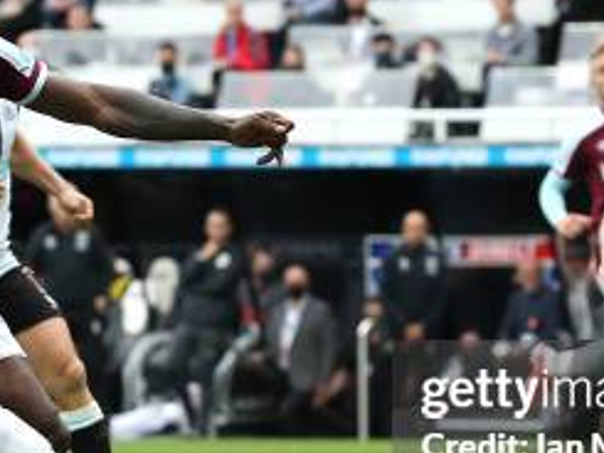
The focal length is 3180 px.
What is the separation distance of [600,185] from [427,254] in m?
10.1

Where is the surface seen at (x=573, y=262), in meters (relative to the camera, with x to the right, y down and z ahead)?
(2.09, 0.28, 24.53)

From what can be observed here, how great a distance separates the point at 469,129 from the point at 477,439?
14.8 metres

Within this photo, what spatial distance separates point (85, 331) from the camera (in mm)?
26470

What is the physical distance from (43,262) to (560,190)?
10533 mm

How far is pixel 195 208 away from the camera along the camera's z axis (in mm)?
28586

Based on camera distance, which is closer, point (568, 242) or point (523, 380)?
point (523, 380)

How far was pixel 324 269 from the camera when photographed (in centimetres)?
2783

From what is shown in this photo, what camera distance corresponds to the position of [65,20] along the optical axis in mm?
30163

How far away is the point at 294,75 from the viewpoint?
27641 millimetres

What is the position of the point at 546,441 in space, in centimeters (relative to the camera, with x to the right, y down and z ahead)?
(93, 82, 1207)

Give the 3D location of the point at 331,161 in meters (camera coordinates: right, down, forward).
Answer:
(0.25, -0.54, 26.51)

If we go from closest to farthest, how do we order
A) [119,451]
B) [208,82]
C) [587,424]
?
[587,424]
[119,451]
[208,82]

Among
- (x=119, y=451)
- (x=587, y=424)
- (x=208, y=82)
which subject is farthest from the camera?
(x=208, y=82)

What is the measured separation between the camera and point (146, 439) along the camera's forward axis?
26421mm

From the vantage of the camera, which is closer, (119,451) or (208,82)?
(119,451)

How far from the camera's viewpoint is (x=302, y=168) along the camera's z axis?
2729 cm

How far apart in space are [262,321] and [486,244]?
79.4 inches

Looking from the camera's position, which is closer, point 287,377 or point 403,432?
point 403,432

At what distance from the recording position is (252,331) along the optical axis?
26958mm

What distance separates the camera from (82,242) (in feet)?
86.6

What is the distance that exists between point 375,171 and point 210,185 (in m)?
1.62

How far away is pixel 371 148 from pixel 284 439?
8.37 ft
